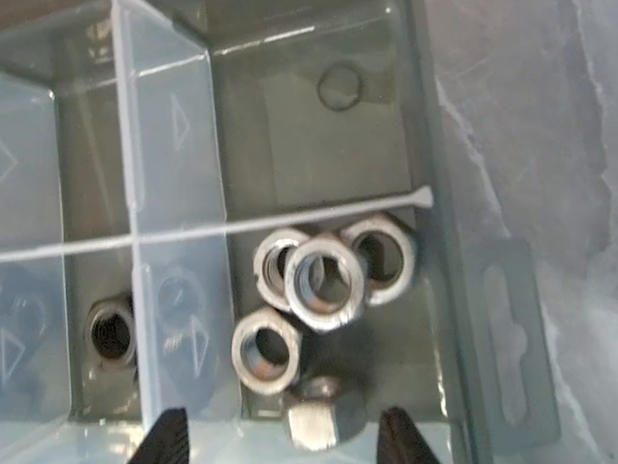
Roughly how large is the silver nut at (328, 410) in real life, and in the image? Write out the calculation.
True size ≈ 2.5 cm
Edge pixels: (285, 422), (363, 401)
Size in the image = √((363 - 285)² + (422 - 401)²) = 81 px
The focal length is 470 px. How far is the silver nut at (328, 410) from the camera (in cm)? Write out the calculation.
Distance from the camera = focal length × true size / size in the image = 470 × 2.5 / 81 = 14.5 cm
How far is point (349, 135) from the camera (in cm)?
15.8
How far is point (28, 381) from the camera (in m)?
0.166
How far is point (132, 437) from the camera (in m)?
0.166
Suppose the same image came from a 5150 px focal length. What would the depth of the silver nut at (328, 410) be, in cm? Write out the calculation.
Distance from the camera = focal length × true size / size in the image = 5150 × 2.5 / 81 = 159.0 cm
